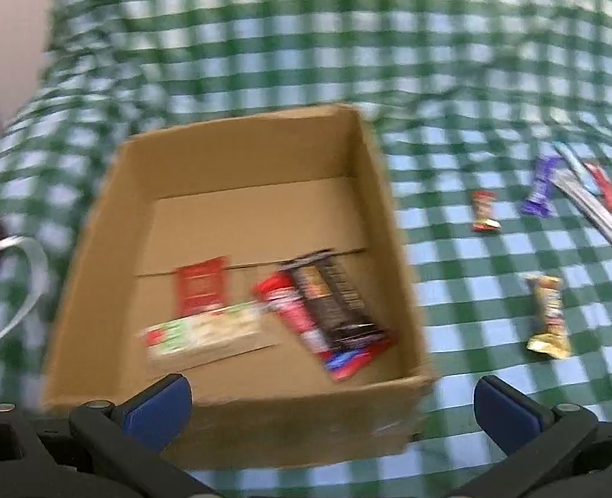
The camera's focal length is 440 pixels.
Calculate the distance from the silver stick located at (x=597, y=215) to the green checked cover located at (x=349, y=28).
45.4 centimetres

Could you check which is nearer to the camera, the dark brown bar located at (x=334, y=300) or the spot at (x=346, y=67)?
The dark brown bar located at (x=334, y=300)

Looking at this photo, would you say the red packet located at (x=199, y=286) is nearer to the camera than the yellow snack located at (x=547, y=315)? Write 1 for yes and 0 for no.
0

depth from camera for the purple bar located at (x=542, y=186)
50.3 centimetres

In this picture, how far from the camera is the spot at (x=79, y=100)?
54.7 centimetres

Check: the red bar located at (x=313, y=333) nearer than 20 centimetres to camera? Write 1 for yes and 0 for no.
0

